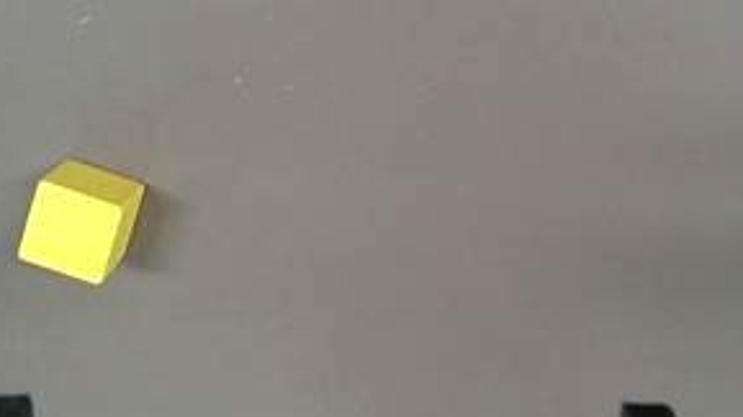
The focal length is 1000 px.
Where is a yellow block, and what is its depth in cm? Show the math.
Position in the image: (83, 209)
Edge pixels: (63, 271), (97, 169)
Apparent span = √((97 − 63)² + (271 − 169)²) = 108 px
Real span ≈ 6.2 cm
Distance = focal length × real span / apparent span = 1000 × 6.2 / 108 = 57.4 cm
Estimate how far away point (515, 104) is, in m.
0.589
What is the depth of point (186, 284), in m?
0.612
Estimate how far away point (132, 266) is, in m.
0.610
